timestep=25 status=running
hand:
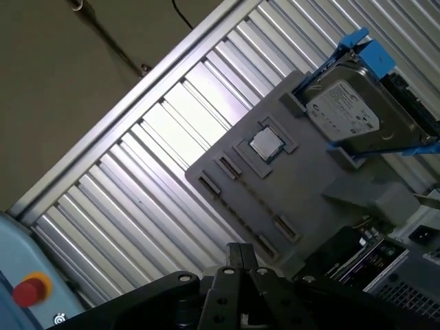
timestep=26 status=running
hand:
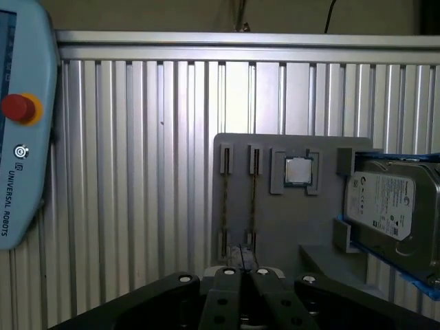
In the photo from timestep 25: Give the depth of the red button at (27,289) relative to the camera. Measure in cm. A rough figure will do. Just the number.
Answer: 30
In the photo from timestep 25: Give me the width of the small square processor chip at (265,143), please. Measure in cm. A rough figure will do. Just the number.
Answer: 3
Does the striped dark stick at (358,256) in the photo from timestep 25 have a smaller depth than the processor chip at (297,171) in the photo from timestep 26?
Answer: Yes.
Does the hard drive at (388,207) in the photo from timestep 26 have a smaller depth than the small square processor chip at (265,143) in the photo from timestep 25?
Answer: Yes.
